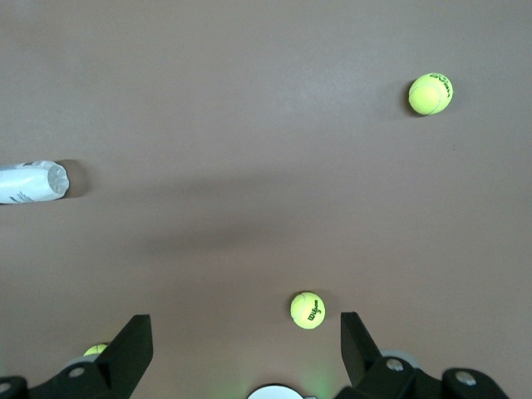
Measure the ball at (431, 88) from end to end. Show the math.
Real size ≈ 6.5 cm
Opposite edges: (431, 73), (431, 114)
Size in pixels = 114 - 73 = 41 px
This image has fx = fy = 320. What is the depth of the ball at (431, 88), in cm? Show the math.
Distance from the camera = focal length × real size / size in pixels = 320 × 6.5 / 41 = 50.7 cm
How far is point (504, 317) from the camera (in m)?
0.662
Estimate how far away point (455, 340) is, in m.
0.679
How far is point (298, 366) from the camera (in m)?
0.709
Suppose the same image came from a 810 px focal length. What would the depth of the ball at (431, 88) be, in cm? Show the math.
Distance from the camera = focal length × real size / size in pixels = 810 × 6.5 / 41 = 128.4 cm
